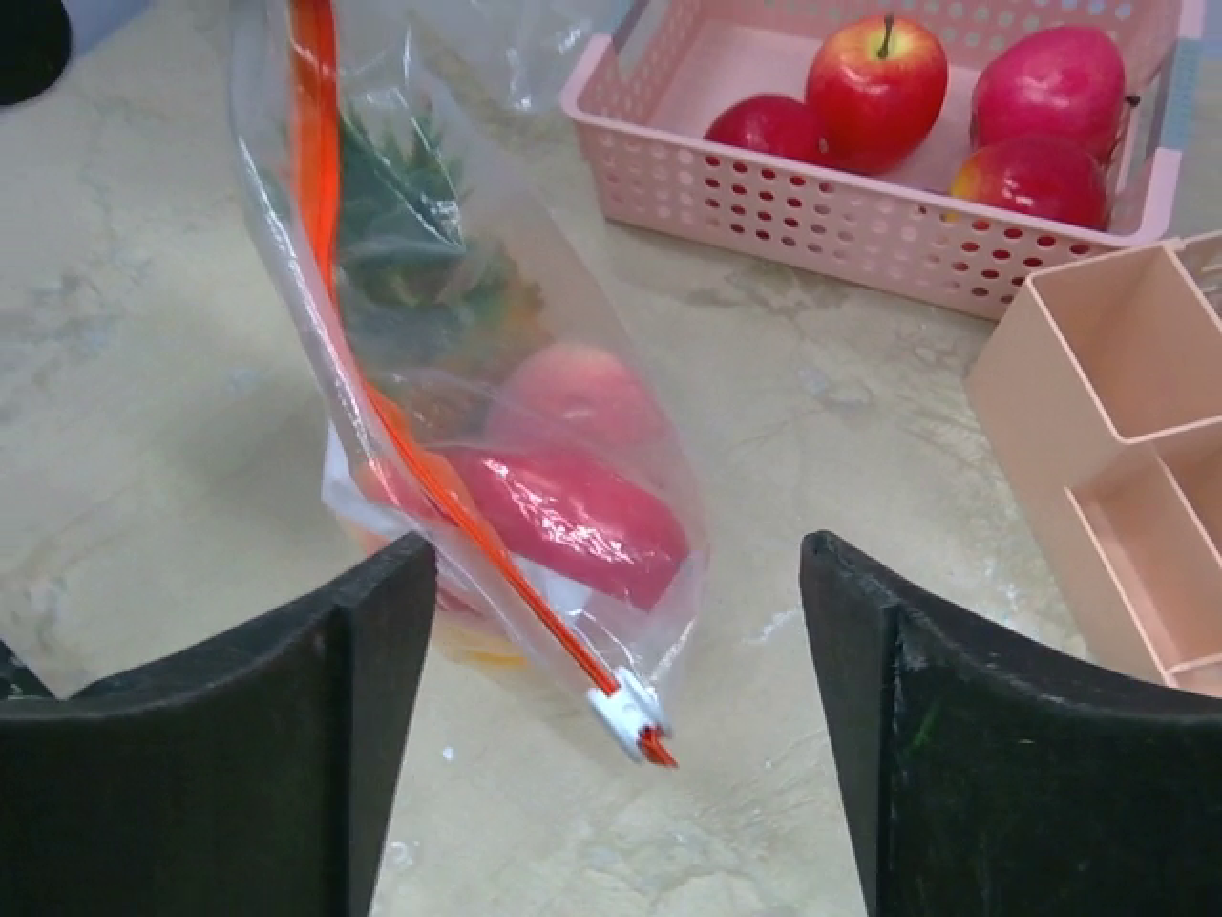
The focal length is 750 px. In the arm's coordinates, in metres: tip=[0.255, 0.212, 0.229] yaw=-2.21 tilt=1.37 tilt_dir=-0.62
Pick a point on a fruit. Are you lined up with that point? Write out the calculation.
Fruit: at (1058, 81)
Spot straight below the gripper: (674, 721)
Offset right in the picture ≈ 0.213 m
Offset up in the picture ≈ 0.299 m
Picture right, in the arm's axes = (cos(yaw), sin(yaw)) = (cos(-2.21), sin(-2.21)) = (-0.597, -0.803)
Picture up, in the arm's axes = (-sin(yaw), cos(yaw)) = (0.803, -0.597)
Move = offset right · picture right + offset up · picture up = 0.213 · (-0.597, -0.803) + 0.299 · (0.803, -0.597) = (0.113, -0.350) m
Goal = tip + move = (0.255, 0.212) + (0.113, -0.350) = (0.368, -0.138) m
Length of the move = √(0.113² + (-0.350)²) = 0.368 m
Lined up (within 0.02 m)? 0.368 ≥ 0.02, so no
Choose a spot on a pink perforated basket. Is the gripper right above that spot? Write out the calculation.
Pink perforated basket: at (652, 85)
Spot straight below the gripper: (674, 721)
Offset right in the picture ≈ 0.001 m
Offset up in the picture ≈ 0.379 m
Picture right, in the arm's axes = (cos(yaw), sin(yaw)) = (cos(-2.21), sin(-2.21)) = (-0.597, -0.803)
Picture up, in the arm's axes = (-sin(yaw), cos(yaw)) = (0.803, -0.597)
Move = offset right · picture right + offset up · picture up = 0.001 · (-0.597, -0.803) + 0.379 · (0.803, -0.597) = (0.304, -0.227) m
Goal = tip + move = (0.255, 0.212) + (0.304, -0.227) = (0.559, -0.015) m
Length of the move = √(0.304² + (-0.227)²) = 0.379 m
Lined up (within 0.02 m)? 0.379 ≥ 0.02, so no
